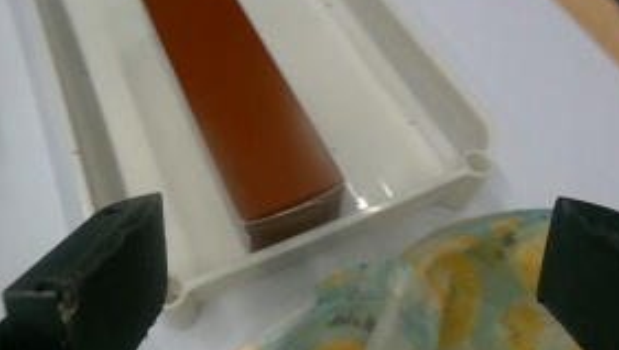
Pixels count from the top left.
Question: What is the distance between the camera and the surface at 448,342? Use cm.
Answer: ~19.8 centimeters.

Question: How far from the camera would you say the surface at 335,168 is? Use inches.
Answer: ~8.2 inches.

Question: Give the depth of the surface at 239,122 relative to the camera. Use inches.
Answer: ~8.7 inches.

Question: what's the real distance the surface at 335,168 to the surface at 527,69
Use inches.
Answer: ~8.0 inches.

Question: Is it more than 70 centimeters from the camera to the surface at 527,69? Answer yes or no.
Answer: No.

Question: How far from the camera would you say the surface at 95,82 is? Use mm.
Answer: ~300 millimeters.

